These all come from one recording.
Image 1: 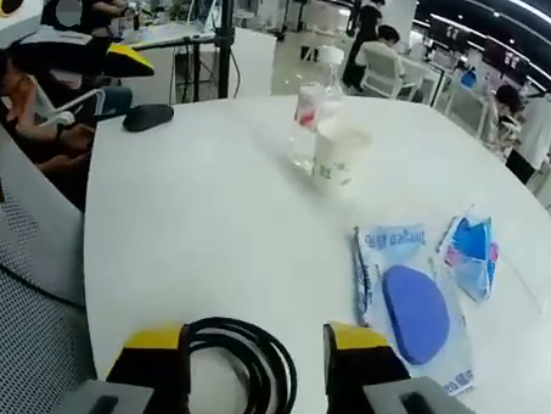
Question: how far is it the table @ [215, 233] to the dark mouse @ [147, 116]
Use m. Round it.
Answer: 0.29

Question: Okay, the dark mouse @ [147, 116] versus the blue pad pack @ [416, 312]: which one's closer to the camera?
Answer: blue pad pack

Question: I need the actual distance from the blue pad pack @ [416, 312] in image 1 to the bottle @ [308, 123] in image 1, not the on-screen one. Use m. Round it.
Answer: 0.26

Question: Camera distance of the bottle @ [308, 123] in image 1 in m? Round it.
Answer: 0.33

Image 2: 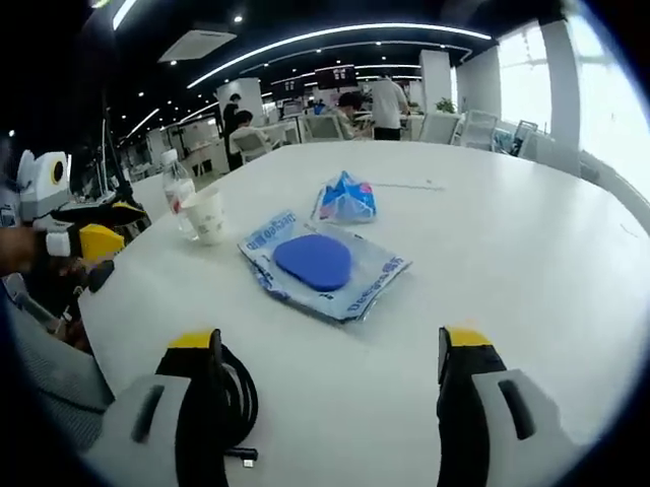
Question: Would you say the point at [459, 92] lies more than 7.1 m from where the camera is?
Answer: No

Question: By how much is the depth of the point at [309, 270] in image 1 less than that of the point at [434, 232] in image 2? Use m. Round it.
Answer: 0.04

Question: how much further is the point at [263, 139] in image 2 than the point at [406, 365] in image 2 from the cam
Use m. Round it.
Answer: 2.31

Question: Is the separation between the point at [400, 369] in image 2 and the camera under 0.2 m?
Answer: Yes

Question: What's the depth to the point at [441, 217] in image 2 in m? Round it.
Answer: 0.32

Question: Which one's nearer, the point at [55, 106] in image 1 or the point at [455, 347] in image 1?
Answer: point at [455, 347] in image 1

